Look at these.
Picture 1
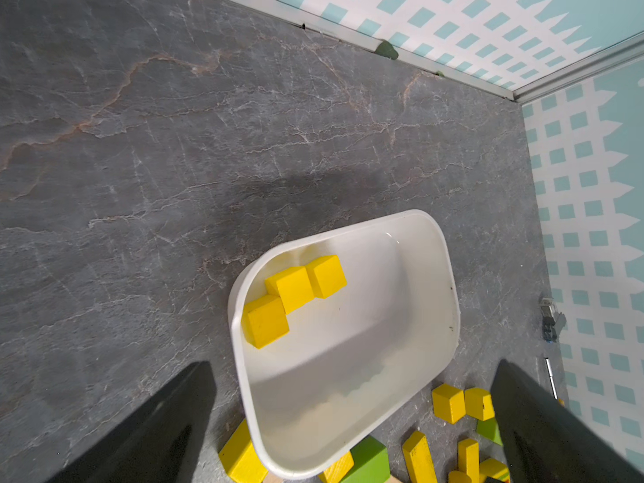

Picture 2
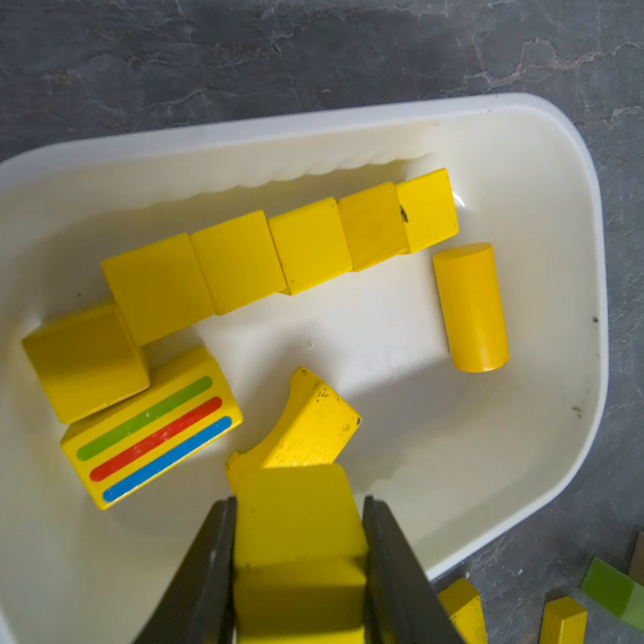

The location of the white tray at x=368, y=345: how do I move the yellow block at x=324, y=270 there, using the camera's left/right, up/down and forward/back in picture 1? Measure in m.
0.045 m to the right, 0.089 m down, 0.053 m forward.

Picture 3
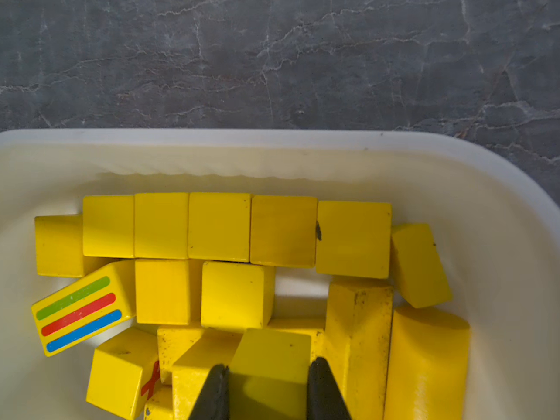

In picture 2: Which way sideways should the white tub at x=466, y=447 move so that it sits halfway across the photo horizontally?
Left.

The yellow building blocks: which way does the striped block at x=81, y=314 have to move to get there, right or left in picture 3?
Right.

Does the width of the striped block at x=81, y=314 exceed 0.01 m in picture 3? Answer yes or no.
Yes.

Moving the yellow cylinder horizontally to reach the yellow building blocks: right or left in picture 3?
Left.

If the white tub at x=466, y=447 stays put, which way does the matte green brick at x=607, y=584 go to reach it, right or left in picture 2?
Left.

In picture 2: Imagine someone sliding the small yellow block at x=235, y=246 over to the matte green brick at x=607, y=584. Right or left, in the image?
Right.

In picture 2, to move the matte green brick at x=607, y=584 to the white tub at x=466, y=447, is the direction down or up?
Up.

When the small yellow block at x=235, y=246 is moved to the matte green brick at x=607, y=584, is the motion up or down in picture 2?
Down.

